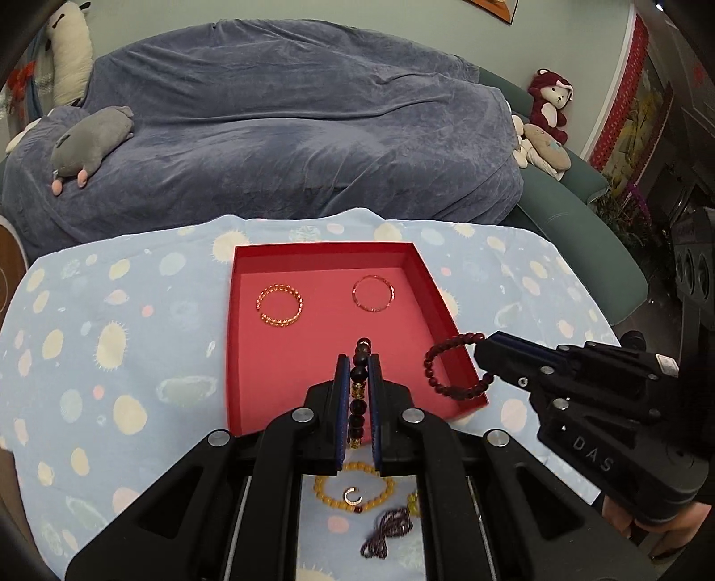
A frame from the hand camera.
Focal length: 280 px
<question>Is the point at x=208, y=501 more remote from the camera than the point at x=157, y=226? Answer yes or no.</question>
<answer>no</answer>
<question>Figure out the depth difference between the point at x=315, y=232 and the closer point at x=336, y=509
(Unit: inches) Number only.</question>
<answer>9.4</answer>
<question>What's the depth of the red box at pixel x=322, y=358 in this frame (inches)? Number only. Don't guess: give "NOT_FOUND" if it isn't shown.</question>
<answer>11.6</answer>
